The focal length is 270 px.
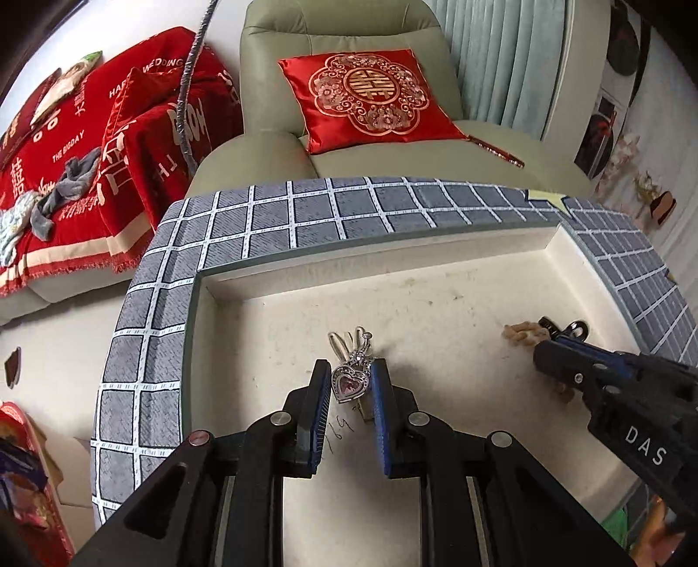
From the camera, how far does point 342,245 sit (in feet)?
0.514

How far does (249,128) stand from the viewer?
2.221 feet

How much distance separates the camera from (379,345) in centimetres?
14.9

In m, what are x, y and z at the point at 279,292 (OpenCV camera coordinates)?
(-0.046, -0.004, 0.168)

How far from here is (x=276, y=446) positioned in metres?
0.064

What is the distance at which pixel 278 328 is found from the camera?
0.155m

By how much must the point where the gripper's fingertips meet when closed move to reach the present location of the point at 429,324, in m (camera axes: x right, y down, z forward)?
(0.047, -0.019, 0.027)

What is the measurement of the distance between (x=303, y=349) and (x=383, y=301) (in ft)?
0.188

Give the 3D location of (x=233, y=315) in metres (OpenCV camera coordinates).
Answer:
(-0.075, 0.011, 0.158)

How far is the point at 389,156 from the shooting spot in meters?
0.500

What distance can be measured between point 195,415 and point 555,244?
0.292 m

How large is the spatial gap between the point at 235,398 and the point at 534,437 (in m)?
0.170

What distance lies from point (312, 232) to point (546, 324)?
19.1cm

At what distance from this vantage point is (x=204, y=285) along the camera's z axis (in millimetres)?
143

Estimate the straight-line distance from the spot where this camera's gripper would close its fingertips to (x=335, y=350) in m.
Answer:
0.019

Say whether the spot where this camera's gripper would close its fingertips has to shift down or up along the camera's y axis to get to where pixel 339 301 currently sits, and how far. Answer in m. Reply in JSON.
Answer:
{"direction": "up", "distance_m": 0.033}

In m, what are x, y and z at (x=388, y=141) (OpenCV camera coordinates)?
(0.083, -0.362, 0.545)

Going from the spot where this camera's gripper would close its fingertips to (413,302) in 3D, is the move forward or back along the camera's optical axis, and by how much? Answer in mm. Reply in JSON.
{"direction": "forward", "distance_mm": 36}

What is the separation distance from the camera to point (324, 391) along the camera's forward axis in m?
0.091

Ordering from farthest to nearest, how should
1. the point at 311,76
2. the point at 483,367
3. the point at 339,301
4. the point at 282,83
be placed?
1. the point at 282,83
2. the point at 311,76
3. the point at 339,301
4. the point at 483,367

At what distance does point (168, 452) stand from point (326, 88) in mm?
731

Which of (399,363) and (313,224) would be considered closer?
(399,363)

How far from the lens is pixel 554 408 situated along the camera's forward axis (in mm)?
121

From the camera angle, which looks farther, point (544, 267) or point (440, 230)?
point (544, 267)

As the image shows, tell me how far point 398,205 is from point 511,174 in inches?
16.61

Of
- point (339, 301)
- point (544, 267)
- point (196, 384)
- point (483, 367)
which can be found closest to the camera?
point (196, 384)
